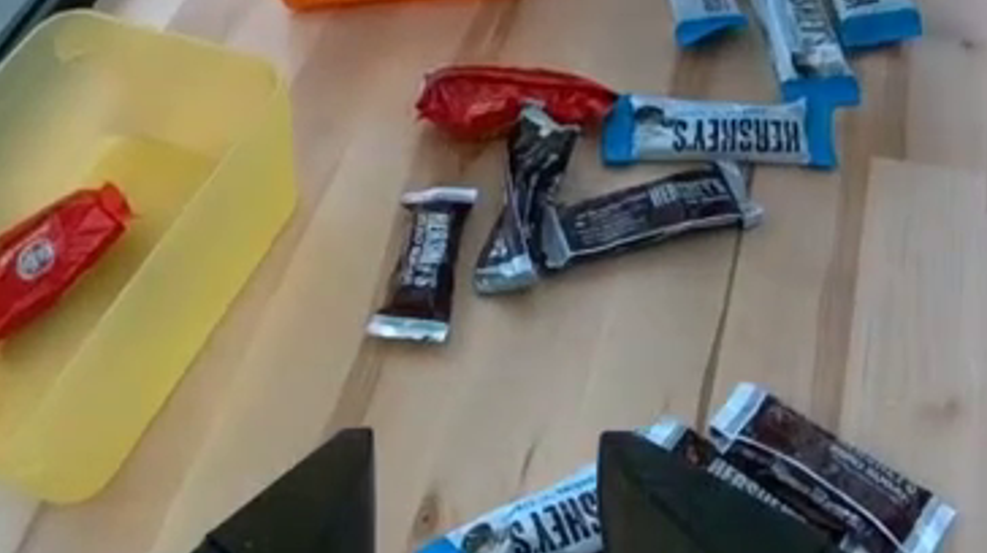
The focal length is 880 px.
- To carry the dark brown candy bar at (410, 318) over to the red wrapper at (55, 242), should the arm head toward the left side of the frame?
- yes
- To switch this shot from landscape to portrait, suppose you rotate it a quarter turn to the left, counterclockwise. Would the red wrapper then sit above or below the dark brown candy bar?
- below
